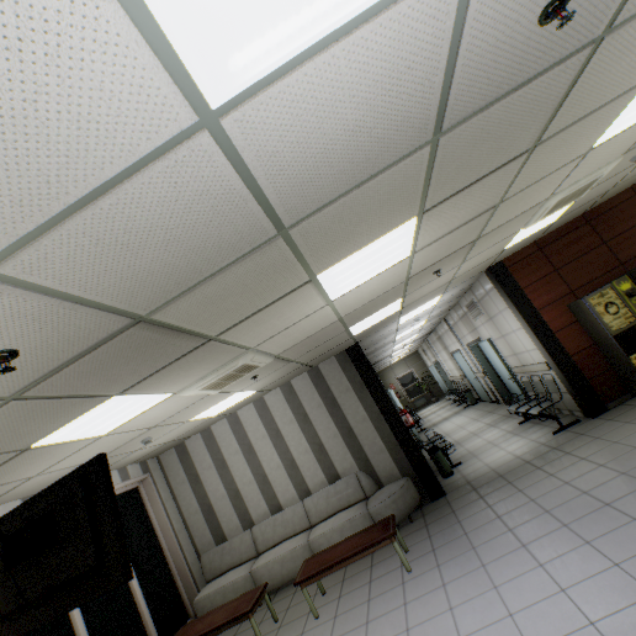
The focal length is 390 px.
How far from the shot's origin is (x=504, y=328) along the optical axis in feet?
29.3

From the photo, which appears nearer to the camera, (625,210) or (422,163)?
(422,163)

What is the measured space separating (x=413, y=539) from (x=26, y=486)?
5478mm

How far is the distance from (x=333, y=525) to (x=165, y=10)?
24.2ft

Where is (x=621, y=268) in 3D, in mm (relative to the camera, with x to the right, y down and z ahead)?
(5656, -920, 7574)

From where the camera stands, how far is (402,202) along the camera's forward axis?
282 cm

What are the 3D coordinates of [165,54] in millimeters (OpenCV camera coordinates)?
(-421, -722, 1086)

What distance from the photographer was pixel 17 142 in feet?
3.50

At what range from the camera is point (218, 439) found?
8.26m

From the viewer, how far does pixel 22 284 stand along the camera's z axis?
1585mm

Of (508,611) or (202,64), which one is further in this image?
(508,611)

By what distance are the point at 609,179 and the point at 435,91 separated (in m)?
5.70

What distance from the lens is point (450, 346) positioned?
15.4 meters

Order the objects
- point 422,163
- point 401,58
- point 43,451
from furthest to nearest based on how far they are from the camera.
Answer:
point 43,451 → point 422,163 → point 401,58

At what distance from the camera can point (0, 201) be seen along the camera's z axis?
120 cm

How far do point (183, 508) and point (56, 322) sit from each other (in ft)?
24.8

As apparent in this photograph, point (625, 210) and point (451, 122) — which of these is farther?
point (625, 210)

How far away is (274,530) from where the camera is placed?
7585mm

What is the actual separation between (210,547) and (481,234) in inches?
303

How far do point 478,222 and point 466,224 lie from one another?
27cm

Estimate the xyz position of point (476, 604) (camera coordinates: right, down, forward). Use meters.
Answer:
(1.55, 2.82, 3.87)

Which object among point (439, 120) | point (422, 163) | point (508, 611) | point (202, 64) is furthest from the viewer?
point (508, 611)

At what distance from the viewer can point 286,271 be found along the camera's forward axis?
2864mm
